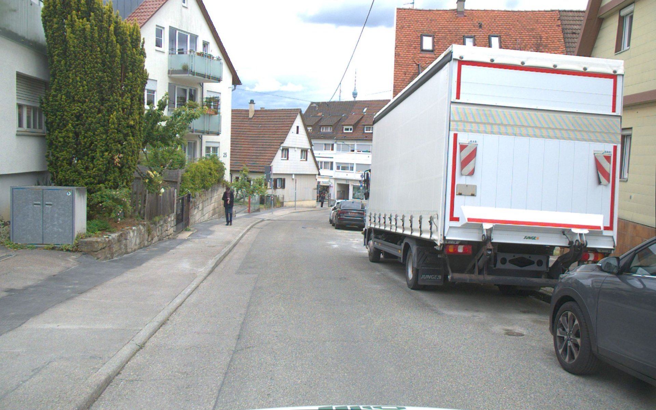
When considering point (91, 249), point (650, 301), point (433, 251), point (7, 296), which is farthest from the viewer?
point (91, 249)

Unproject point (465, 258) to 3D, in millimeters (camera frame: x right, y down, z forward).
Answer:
(1871, 768, 7830)

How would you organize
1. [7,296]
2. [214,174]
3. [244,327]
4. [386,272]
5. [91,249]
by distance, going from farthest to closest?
[214,174] > [386,272] > [91,249] > [7,296] > [244,327]

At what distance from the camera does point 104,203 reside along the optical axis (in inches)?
511

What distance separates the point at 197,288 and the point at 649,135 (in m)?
9.88

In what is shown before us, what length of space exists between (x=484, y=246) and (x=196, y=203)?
17453 millimetres

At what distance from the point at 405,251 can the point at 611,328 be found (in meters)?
5.82

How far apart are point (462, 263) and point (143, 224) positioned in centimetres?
931

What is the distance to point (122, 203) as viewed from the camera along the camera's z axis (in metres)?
12.7

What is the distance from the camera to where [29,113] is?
487 inches

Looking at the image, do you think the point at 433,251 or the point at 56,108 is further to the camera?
the point at 56,108

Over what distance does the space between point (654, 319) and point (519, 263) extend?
492cm

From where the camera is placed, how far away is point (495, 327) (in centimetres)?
708

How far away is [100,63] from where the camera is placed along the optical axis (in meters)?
11.9

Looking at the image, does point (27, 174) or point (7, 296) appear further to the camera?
point (27, 174)

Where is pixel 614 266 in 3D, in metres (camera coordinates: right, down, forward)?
(2.36, 0.52, 4.62)

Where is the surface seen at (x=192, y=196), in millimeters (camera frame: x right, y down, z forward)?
(-6010, -194, 23604)

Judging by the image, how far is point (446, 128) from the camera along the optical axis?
7930 mm

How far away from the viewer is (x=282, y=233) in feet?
76.7

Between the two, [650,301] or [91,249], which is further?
[91,249]

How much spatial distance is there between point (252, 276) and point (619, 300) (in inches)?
295

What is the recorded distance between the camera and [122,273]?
9.92m

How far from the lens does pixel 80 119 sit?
1232 centimetres
